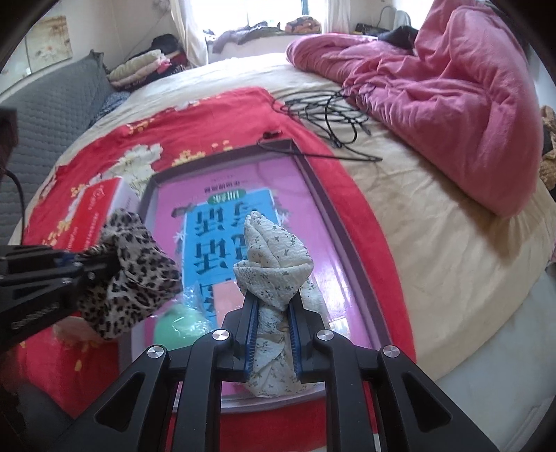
[INFO] depth at the spot at pixel x=412, y=296: 18 centimeters.
[INFO] camera proximity the floral cloth at x=274, y=257 vs the spot at pixel x=333, y=345: The spot at pixel x=333, y=345.
[INFO] depth to the spot at pixel x=324, y=206: 23 centimeters.
[INFO] the spot at pixel x=195, y=228 depth (from camera): 25 centimeters.
[INFO] camera-to-spot at pixel x=161, y=193 distance: 29 centimeters.
[INFO] the spot at pixel x=362, y=132 distance from viewpoint: 36 centimeters.
[INFO] distance from the floral cloth at x=274, y=257 to the spot at pixel x=362, y=132: 38 centimeters.
[INFO] lens-to-spot at pixel x=143, y=142 distance: 43 centimeters.
